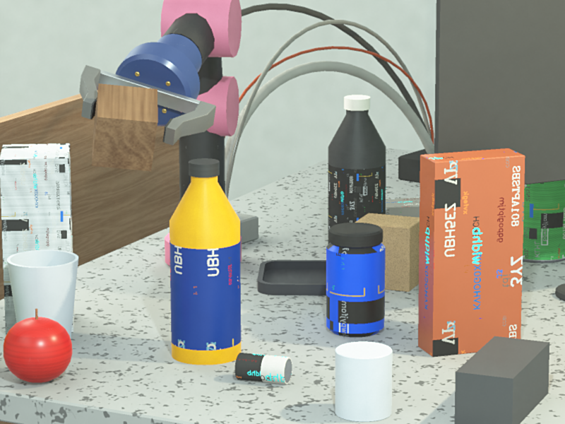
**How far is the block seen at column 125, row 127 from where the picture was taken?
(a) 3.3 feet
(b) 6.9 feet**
(b)

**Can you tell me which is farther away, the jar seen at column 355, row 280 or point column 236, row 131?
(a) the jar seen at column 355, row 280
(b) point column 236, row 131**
(b)

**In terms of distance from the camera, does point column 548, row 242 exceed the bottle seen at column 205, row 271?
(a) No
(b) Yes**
(b)

